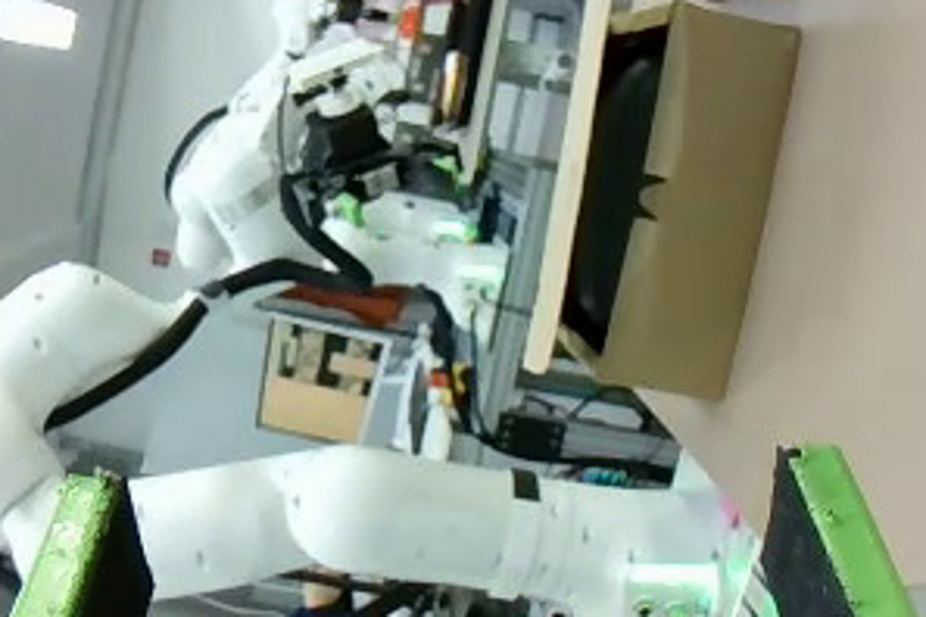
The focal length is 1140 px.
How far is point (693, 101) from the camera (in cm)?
67.0
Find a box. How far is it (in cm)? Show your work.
Pixel: (712, 210)
Edge pixels: (629, 380), (695, 9)
Apparent span = sqrt((695 - 629)**2 + (380 - 9)**2) = 377 px
Physical span ~ 23.2 cm
Depth = focal length * physical span / apparent span = 1140 * 23.2 / 377 = 70.2 cm
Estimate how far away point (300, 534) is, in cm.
90.2
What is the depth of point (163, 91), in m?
5.97
